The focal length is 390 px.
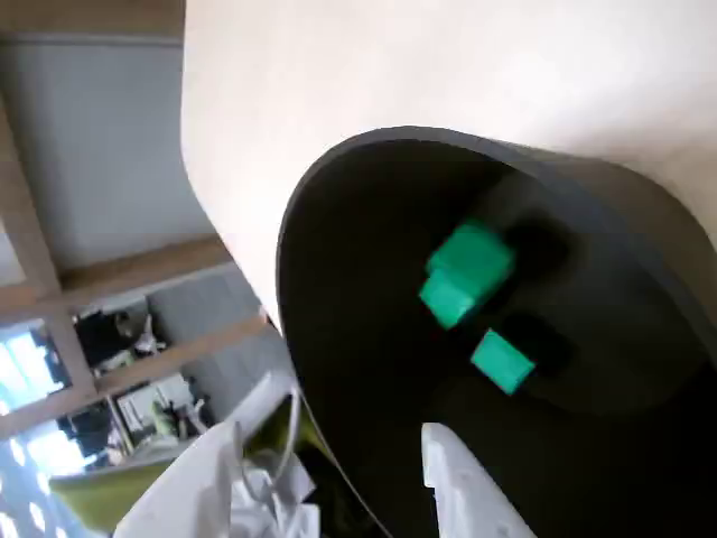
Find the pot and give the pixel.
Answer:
(336, 369)

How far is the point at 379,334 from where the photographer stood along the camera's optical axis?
0.178 meters

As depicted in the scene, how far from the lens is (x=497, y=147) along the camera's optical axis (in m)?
0.060

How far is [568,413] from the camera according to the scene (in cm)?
16.4

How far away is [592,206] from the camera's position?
2.08 inches

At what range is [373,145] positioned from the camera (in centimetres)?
8.3

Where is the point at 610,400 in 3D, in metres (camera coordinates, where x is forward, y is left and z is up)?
(0.154, -0.111, -0.042)

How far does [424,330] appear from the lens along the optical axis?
188mm

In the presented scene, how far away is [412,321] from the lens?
0.609ft

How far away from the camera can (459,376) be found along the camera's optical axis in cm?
18.6
